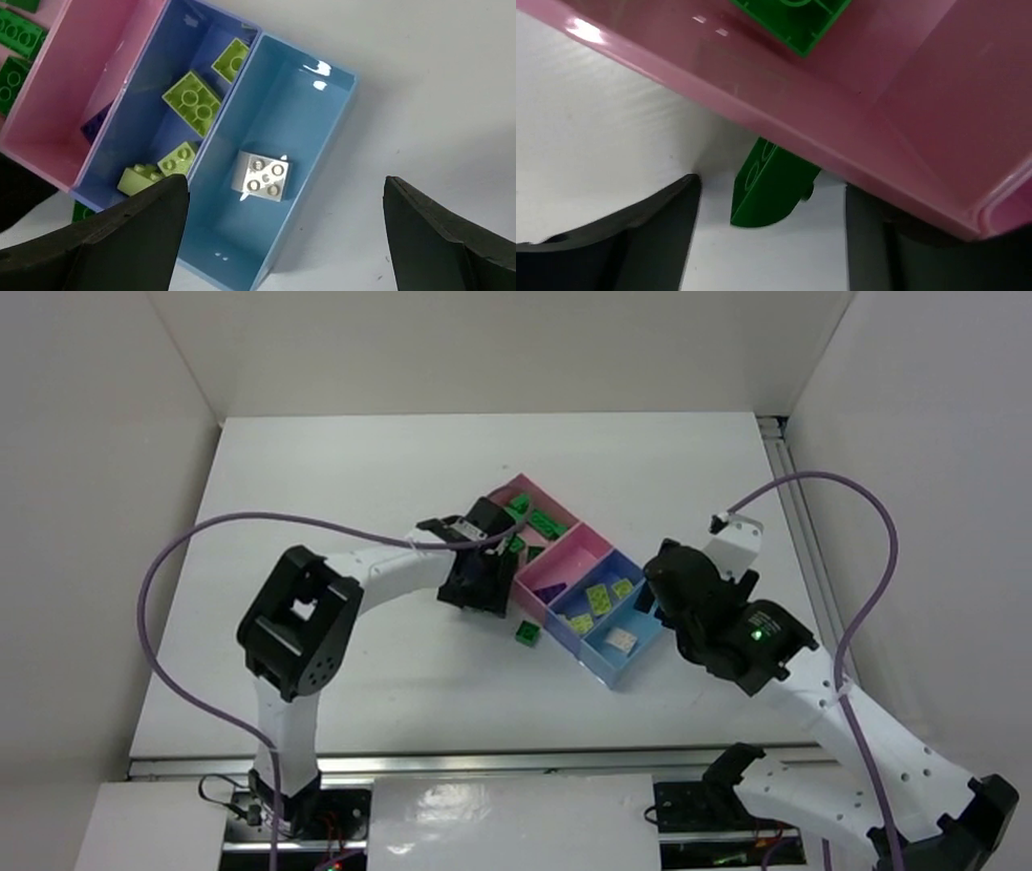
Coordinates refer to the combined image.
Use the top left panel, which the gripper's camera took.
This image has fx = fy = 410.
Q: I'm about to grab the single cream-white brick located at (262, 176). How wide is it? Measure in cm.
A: 4.1cm
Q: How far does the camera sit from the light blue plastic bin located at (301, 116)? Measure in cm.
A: 33.9cm
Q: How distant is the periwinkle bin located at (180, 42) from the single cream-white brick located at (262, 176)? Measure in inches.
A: 4.9in
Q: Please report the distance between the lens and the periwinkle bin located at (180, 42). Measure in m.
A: 0.327m
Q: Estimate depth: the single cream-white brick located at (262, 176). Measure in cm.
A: 32.2cm
